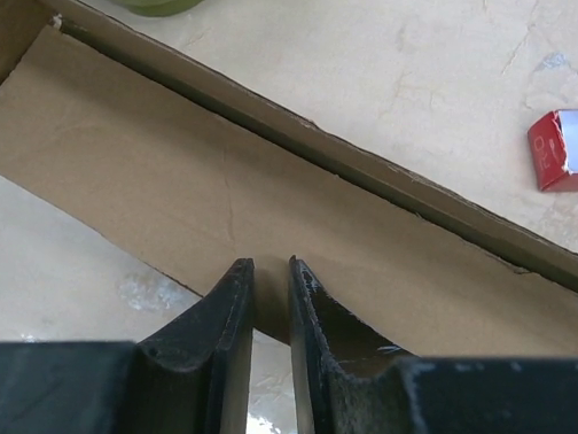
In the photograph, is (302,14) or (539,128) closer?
(539,128)

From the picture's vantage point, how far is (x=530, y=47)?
0.367 m

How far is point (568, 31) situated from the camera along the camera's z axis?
369mm

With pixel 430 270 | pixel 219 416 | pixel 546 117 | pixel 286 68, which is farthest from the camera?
pixel 286 68

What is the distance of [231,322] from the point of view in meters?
0.092

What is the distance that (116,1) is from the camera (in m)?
0.358

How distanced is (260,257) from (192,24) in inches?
11.30

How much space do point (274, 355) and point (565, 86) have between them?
1.009 ft

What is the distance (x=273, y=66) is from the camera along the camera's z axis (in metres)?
0.363

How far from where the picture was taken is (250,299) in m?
0.119

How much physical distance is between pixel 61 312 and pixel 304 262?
252mm

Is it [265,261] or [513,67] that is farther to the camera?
[513,67]

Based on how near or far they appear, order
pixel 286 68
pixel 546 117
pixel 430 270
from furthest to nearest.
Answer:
pixel 286 68 → pixel 546 117 → pixel 430 270

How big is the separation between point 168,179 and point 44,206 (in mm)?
235

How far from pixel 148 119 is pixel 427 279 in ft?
0.369

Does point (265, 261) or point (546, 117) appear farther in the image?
point (546, 117)

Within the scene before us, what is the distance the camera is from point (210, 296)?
0.108 metres

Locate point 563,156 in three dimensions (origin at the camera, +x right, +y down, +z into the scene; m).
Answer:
(0.185, -0.041, 0.308)

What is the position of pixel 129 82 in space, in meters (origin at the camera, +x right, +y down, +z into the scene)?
(-0.059, -0.050, 0.163)

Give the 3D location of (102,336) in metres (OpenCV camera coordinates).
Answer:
(-0.136, 0.087, 0.323)

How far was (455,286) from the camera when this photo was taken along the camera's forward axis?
5.95 inches

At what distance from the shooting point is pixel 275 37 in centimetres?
36.8

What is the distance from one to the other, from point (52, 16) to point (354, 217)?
0.134 m
